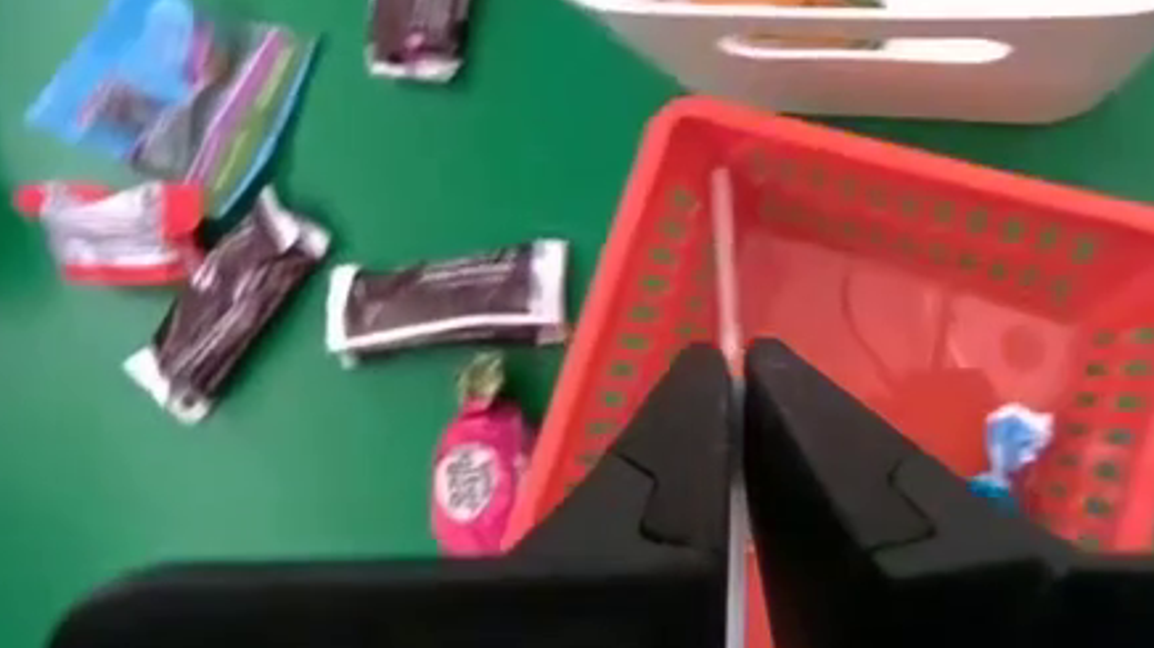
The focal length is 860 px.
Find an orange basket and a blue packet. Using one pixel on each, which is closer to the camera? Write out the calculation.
Orange basket: pixel (975, 289), depth ≈ 21.1 cm
Blue packet: pixel (176, 85), depth ≈ 30.1 cm
Depths: 21.1 < 30.1
Closer to the camera: orange basket
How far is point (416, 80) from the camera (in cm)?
28.2
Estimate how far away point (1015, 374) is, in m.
0.207
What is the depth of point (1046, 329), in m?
0.207
